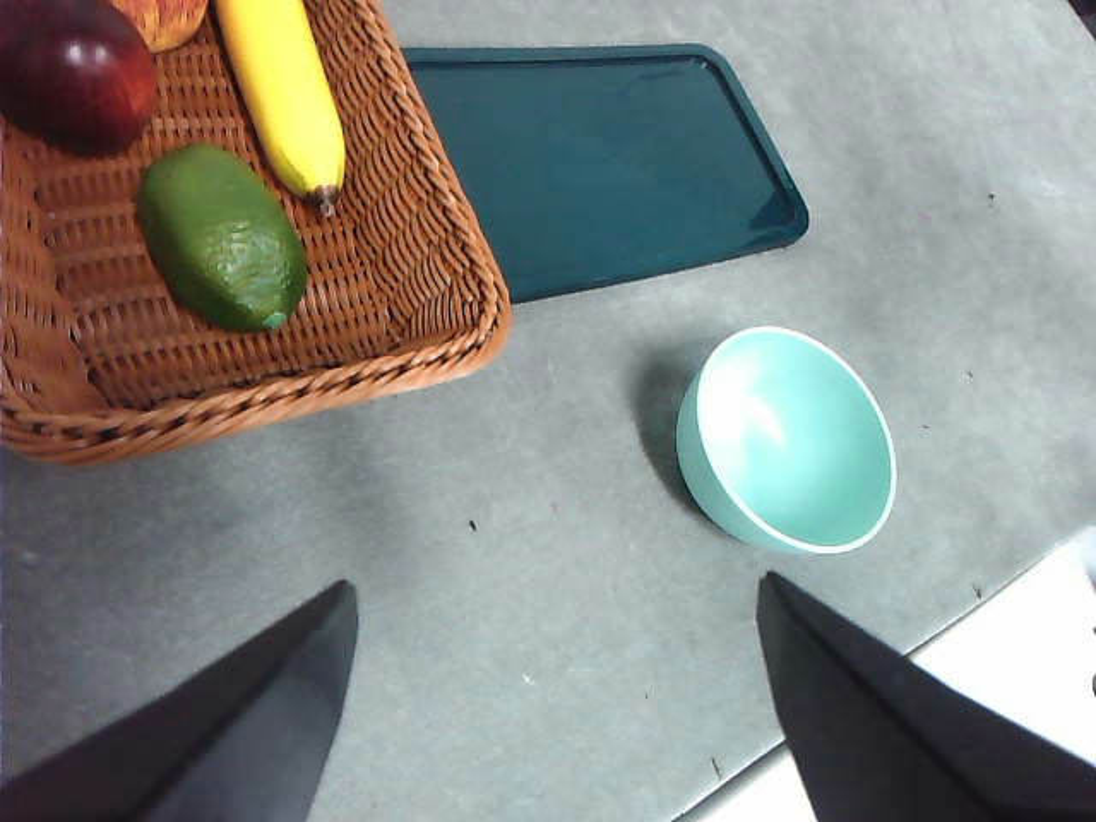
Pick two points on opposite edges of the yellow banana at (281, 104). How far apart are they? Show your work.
Actual size: about 3.7 cm
Edges: (250, 115), (329, 90)
Size in pixels = sqrt((329 - 250)^2 + (115 - 90)^2) = 83 px
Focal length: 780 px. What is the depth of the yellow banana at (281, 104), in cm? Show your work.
Depth = focal length * actual size / size in pixels = 780 * 3.7 / 83 = 34.8 cm
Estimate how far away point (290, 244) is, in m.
0.315
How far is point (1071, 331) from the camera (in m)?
0.634
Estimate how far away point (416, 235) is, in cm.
36.5
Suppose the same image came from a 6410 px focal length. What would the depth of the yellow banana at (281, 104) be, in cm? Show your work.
Depth = focal length * actual size / size in pixels = 6410 * 3.7 / 83 = 285.7 cm
